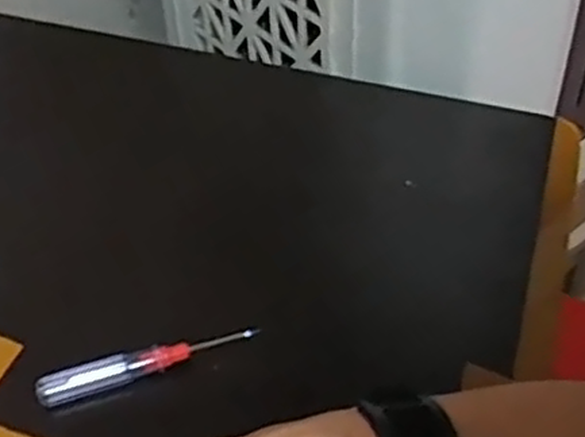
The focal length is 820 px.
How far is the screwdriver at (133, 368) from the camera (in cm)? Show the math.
Edge pixels: (36, 398), (259, 329)
Real size across the view: about 12.8 cm
Size in pixels = sqrt((259 - 36)^2 + (398 - 329)^2) = 233 px
Distance from the camera = focal length * real size / size in pixels = 820 * 12.8 / 233 = 45.0 cm
